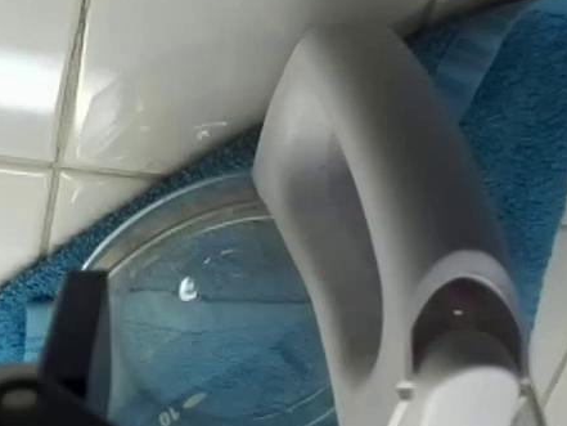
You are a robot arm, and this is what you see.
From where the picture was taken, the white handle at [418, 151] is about 22.1 centimeters away.
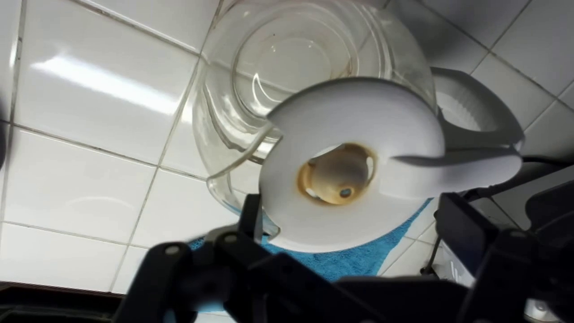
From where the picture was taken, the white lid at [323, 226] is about 17.9 centimeters away.
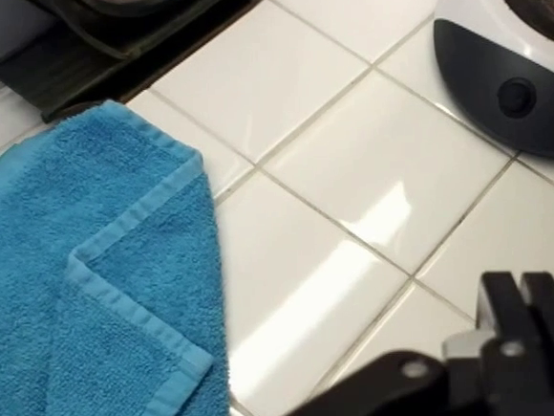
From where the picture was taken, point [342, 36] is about 48.4 centimeters away.
